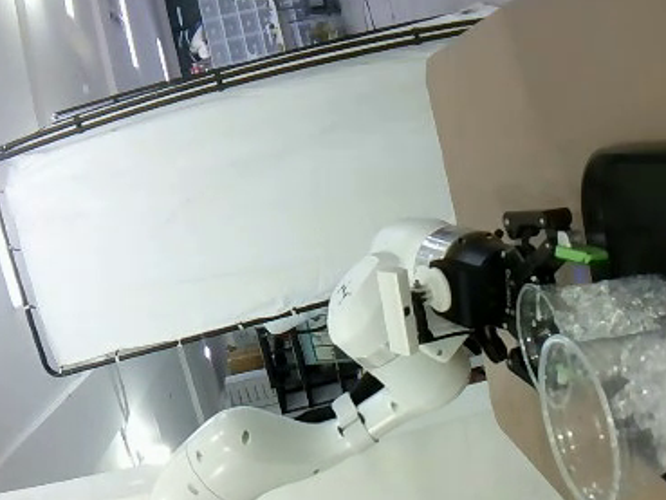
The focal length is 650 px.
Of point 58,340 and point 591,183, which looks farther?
point 58,340

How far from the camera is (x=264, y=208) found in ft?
7.710

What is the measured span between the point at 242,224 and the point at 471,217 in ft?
5.090

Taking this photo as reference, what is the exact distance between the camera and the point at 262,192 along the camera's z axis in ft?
7.695

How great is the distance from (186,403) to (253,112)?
411.4 centimetres

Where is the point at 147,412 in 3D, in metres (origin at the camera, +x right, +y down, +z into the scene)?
(-1.428, 1.223, 4.679)

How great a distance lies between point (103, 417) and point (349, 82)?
2.744 m

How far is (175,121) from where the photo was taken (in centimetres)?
233.0

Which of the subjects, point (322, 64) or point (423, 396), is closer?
point (423, 396)

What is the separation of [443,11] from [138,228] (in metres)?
2.034

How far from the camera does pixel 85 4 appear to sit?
17.462ft

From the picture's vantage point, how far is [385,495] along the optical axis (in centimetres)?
185.6

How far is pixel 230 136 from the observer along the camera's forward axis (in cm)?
232.9

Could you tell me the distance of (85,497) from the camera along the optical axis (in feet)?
6.233

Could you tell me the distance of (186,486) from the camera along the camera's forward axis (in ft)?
2.287

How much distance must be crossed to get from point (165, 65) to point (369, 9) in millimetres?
3099

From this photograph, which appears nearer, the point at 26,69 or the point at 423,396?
the point at 423,396

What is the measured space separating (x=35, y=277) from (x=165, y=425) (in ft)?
9.761

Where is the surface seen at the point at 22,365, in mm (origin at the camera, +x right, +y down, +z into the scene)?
(-1557, 546, 2937)

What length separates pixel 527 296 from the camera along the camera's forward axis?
49.8 centimetres

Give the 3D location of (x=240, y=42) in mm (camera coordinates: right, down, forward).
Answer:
(-980, -2269, 6734)

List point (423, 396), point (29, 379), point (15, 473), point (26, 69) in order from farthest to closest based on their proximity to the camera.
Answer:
point (26, 69)
point (29, 379)
point (15, 473)
point (423, 396)

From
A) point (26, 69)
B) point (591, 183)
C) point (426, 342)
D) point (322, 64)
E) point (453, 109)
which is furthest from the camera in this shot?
point (26, 69)
